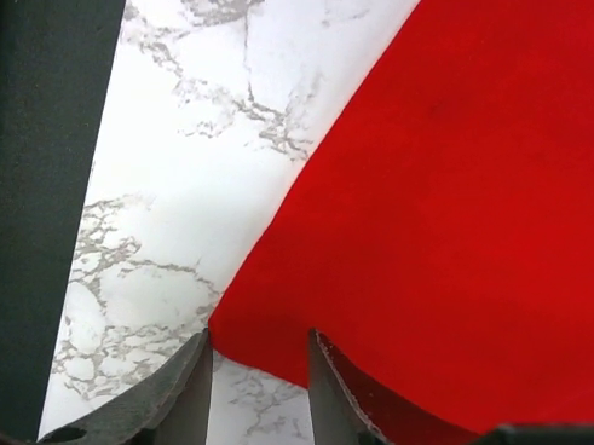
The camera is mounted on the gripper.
Distance of the red cloth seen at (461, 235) from the gripper fingertips?
Approx. 2.9in.
